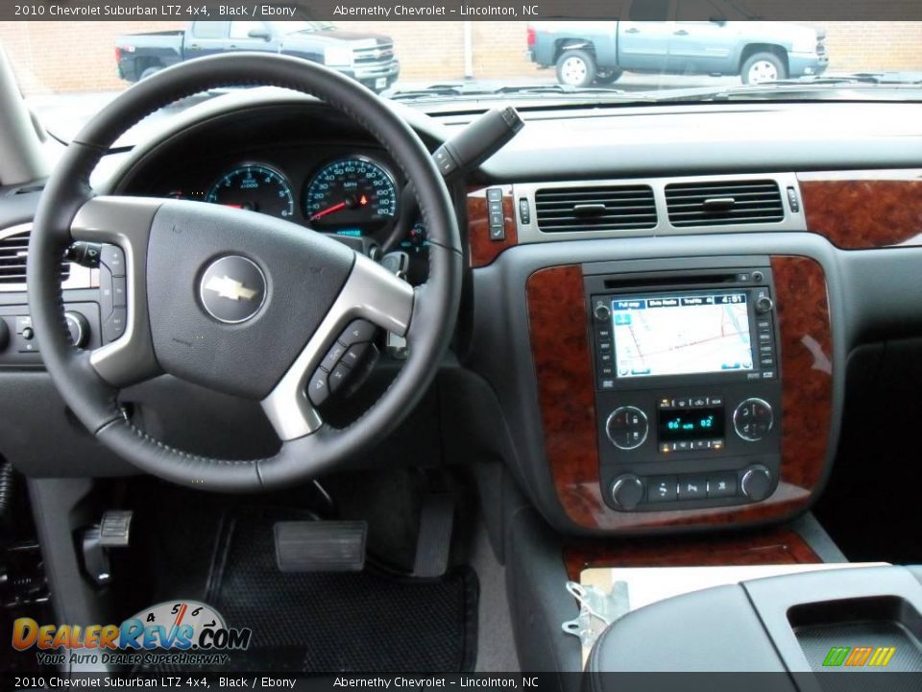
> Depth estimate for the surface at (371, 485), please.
Looks like 1.84 m.
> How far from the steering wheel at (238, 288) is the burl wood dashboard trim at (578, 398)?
Straight line: 0.40 m.
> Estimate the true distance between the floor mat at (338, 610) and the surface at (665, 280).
Close to 0.65 m.
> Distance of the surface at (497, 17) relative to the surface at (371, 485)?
Around 0.68 m.
